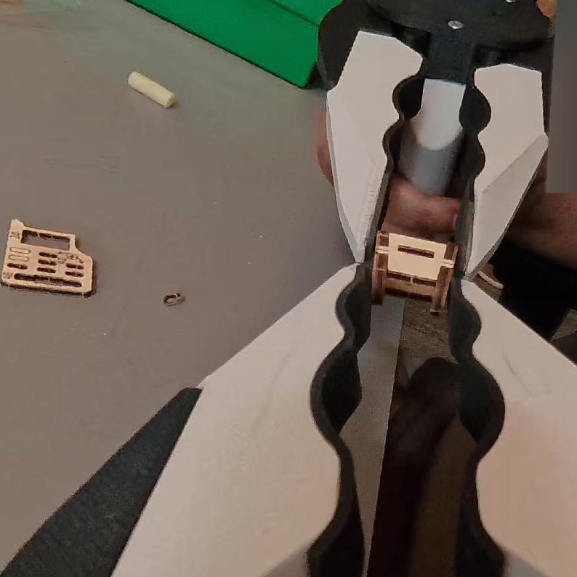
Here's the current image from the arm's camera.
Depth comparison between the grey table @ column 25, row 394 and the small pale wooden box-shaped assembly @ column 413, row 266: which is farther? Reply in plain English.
The grey table, I'd say.
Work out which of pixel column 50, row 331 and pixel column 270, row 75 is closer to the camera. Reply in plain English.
The nearer one is pixel column 50, row 331.
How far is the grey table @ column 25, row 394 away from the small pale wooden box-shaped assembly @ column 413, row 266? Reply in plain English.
~0.134 m
